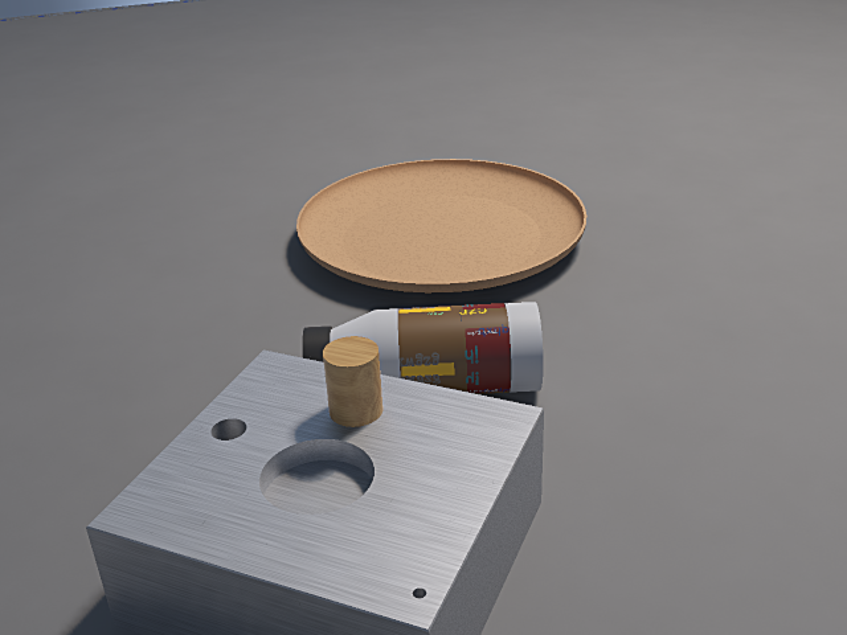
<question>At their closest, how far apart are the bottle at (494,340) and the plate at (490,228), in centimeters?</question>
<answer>approx. 5.2 cm</answer>
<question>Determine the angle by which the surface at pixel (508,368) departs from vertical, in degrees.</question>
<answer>approx. 6°</answer>
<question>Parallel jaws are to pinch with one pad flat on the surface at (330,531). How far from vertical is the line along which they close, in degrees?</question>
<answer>approx. 0°</answer>
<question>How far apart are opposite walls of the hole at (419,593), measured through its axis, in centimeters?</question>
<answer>approx. 0.4 cm</answer>
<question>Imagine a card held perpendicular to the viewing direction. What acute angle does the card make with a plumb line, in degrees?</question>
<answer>approx. 31°</answer>
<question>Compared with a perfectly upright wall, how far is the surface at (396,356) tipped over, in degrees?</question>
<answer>approx. 29°</answer>
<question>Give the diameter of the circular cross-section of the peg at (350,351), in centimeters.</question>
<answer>approx. 2.2 cm</answer>
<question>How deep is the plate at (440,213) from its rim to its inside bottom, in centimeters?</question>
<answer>approx. 1.5 cm</answer>
